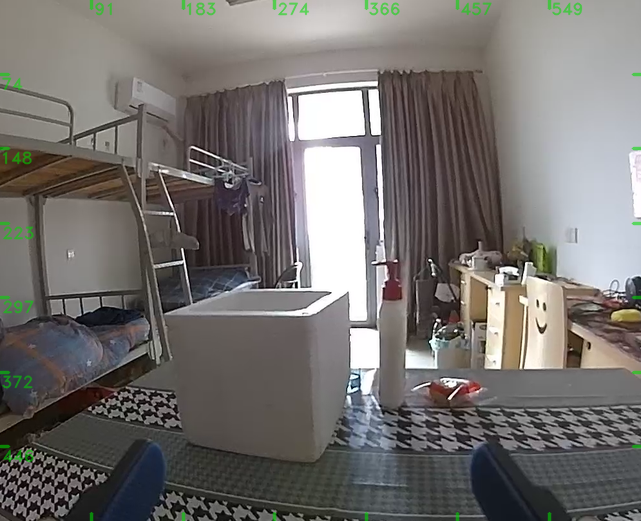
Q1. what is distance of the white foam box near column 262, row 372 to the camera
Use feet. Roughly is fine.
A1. 1 foot, roughly.

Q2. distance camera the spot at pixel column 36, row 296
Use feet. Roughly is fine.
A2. The spot at pixel column 36, row 296 sits about 7 feet away.

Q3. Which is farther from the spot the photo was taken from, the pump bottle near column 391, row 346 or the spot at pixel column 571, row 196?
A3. The spot at pixel column 571, row 196, by depth.

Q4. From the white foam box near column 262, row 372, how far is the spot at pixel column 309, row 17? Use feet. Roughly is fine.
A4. approx 12 feet

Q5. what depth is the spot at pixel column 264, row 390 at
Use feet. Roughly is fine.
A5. 1 foot or so.

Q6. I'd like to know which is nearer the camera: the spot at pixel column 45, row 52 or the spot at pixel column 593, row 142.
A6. It's the spot at pixel column 593, row 142.

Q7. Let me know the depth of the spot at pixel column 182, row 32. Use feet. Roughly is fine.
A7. I'd say 10 feet.

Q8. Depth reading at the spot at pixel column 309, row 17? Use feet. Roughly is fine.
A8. The camera is 10 feet from the spot at pixel column 309, row 17.

